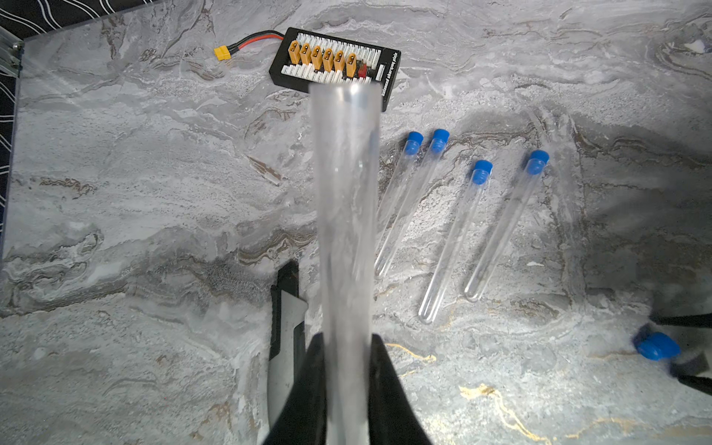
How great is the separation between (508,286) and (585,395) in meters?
0.09

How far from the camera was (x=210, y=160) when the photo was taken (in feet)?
0.93

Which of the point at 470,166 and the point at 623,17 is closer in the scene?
the point at 470,166

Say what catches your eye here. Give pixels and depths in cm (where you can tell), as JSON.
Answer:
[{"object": "open tube", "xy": [346, 230]}, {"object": "battery board", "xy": [335, 62], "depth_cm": 28.0}]

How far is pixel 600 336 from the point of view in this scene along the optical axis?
21.5cm

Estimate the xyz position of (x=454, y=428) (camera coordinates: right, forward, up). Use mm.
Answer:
(84, 202, -166)

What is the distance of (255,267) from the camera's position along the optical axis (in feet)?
0.81

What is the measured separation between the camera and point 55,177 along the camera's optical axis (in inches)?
11.28

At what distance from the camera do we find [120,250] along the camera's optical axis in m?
0.26

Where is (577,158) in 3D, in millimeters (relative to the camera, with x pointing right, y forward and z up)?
(237, 260, 50)

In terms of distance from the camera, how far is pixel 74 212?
0.896ft

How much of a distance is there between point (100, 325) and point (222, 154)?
194 mm

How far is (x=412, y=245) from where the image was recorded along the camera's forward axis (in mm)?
244

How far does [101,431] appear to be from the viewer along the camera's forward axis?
214mm

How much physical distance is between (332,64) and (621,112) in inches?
12.75

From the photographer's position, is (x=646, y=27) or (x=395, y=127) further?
(x=646, y=27)

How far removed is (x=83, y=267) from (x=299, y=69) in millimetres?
301

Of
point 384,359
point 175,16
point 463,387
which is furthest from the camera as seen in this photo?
point 175,16
